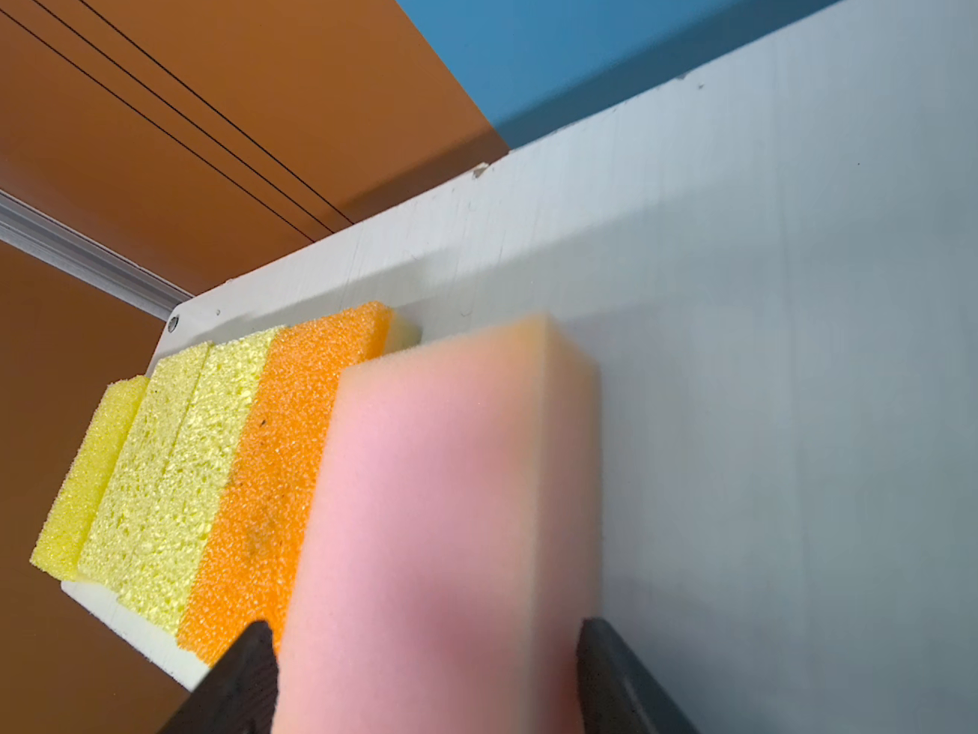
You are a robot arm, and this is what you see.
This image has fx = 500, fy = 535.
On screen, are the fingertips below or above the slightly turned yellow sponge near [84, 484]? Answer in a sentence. The fingertips appear below the slightly turned yellow sponge near [84, 484] in the camera image.
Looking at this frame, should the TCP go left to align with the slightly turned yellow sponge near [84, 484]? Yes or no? yes
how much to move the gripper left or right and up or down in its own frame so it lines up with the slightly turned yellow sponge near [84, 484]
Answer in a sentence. Aligning the claw with the slightly turned yellow sponge near [84, 484] in gripper coordinates takes 0.206 m to the left and 0.119 m down.
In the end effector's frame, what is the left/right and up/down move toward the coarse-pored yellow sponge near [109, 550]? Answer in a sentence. In the tool frame, pointing the fingers straight at the coarse-pored yellow sponge near [109, 550] calls for a shift of 0.158 m to the left and 0.111 m down.
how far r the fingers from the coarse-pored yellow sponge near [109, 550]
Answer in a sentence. The coarse-pored yellow sponge near [109, 550] is 0.231 m away.
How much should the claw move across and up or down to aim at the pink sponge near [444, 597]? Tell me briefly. Roughly 0.005 m to the right and 0.003 m up.
